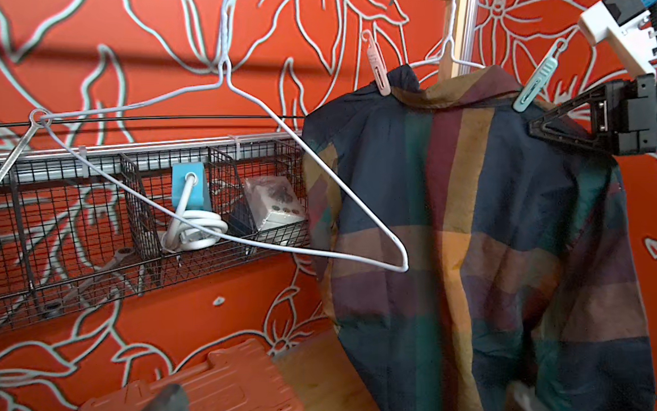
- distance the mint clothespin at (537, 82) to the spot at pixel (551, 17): 443 mm
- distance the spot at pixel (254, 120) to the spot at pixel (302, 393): 438 mm
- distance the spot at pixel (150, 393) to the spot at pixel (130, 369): 47 mm
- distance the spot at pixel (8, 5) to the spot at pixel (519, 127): 562 mm
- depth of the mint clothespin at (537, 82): 398 mm
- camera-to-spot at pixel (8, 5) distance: 412 mm
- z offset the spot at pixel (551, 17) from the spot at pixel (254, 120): 103 mm
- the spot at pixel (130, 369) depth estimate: 613 mm
